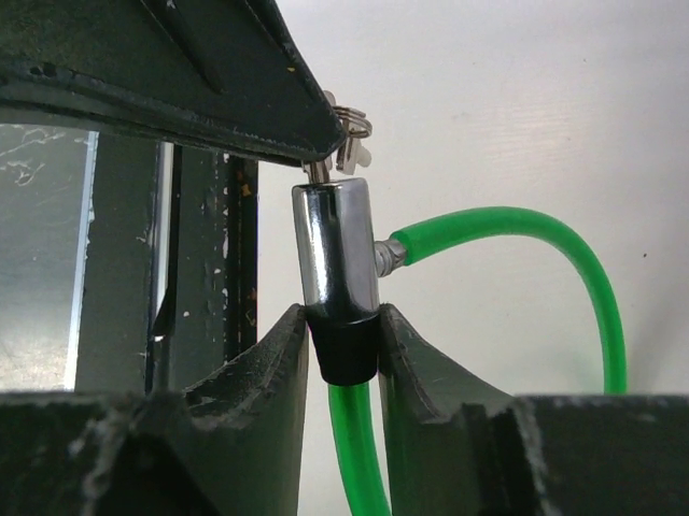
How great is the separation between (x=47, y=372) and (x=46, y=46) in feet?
1.113

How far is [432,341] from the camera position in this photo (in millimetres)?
309

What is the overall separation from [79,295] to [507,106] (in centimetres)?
35.7

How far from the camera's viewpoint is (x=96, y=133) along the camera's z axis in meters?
0.397

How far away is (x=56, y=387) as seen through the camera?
0.343m

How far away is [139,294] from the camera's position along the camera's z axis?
349mm

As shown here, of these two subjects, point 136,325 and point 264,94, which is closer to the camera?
point 264,94

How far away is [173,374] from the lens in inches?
13.01

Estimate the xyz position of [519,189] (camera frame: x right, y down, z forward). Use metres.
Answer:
(0.122, -0.048, 0.324)

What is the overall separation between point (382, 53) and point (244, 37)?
0.957 feet

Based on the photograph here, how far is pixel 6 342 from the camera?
36.0 cm

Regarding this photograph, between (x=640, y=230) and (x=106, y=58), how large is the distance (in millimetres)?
322

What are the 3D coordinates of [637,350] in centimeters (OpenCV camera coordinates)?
(18.1, 5.8, 28.4)

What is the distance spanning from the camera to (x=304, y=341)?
0.124m

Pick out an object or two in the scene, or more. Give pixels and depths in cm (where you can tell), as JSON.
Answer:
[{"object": "chrome lock cylinder", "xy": [335, 247], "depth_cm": 12.6}, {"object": "ring", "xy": [350, 120]}, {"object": "green cable", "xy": [529, 230]}]

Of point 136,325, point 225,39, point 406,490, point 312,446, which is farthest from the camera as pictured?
point 136,325

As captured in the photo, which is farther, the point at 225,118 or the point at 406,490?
the point at 225,118

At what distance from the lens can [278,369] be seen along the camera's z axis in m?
0.093
